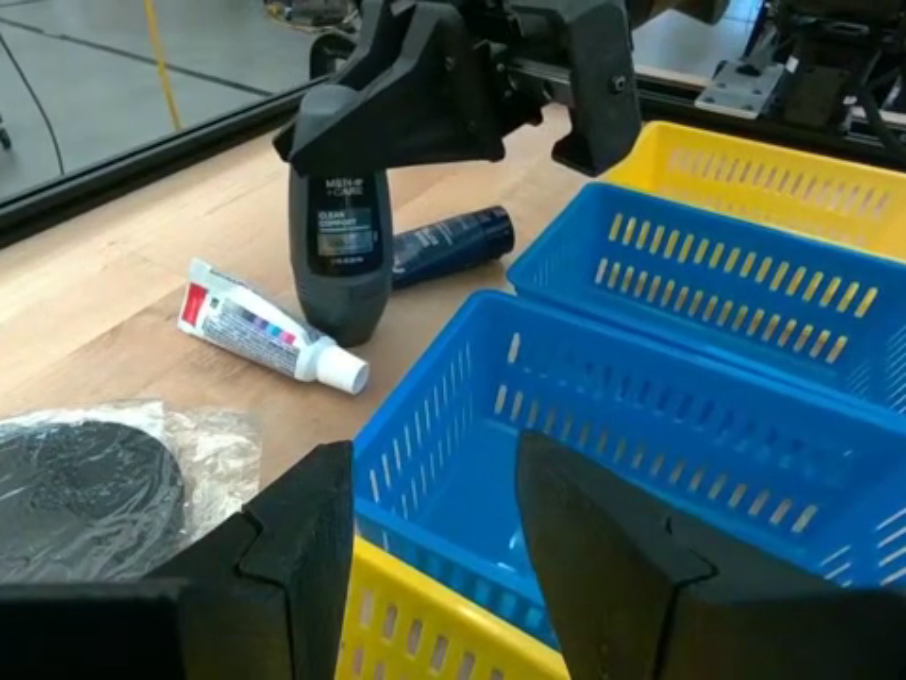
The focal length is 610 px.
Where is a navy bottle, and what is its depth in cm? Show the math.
Location: (450, 240)
Endpoints: (442, 219), (457, 270)
Size in pixels = √((457 - 442)² + (270 - 219)²) = 53 px
Actual size ≈ 3.0 cm
Depth = focal length · actual size / size in pixels = 610 · 3.0 / 53 = 34.5 cm
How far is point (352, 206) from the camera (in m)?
0.253
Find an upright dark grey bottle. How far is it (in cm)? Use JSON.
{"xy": [338, 246], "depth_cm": 26.1}
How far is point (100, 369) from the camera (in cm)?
28.3
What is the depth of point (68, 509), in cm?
20.2
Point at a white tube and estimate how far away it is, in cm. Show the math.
Location: (270, 331)
Endpoints: (256, 363), (285, 311)
Size in pixels = √((285 - 256)² + (363 - 311)²) = 60 px
Actual size ≈ 2.7 cm
Depth = focal length · actual size / size in pixels = 610 · 2.7 / 60 = 27.4 cm
